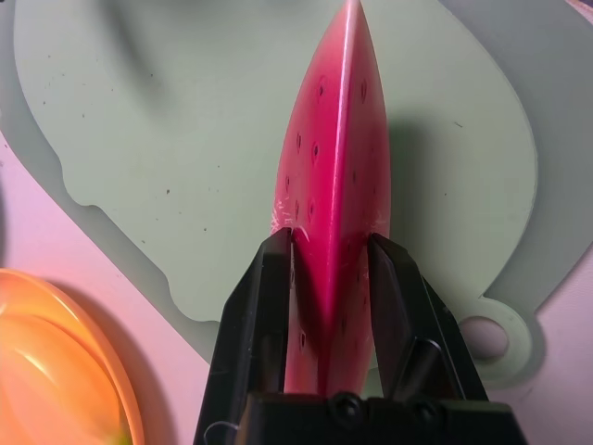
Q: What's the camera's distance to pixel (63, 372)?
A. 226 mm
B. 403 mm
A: A
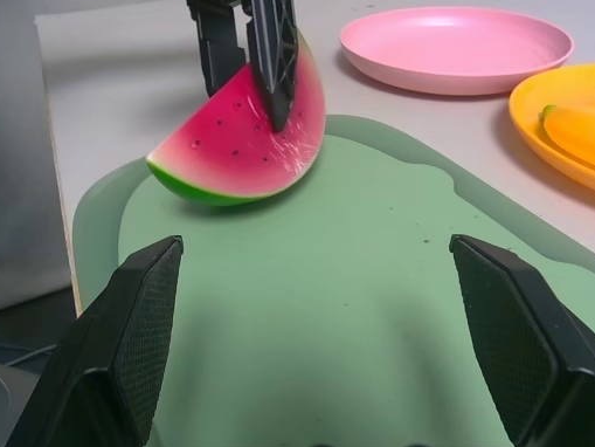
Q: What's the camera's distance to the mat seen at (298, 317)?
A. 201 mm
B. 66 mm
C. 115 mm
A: A
